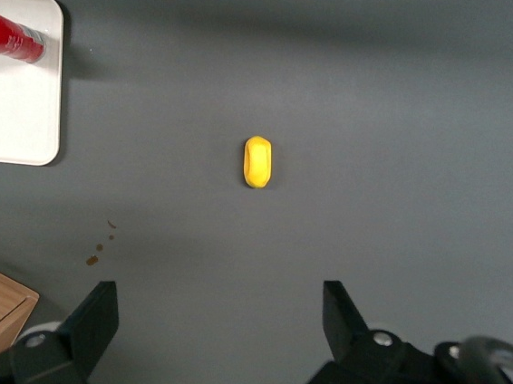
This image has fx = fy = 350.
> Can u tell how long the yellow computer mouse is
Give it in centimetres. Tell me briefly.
8.2 cm or so.
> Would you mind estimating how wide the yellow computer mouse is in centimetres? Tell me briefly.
4.1 cm wide.
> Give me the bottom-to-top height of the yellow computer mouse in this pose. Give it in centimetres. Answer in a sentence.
Its top is 4.7 cm up.
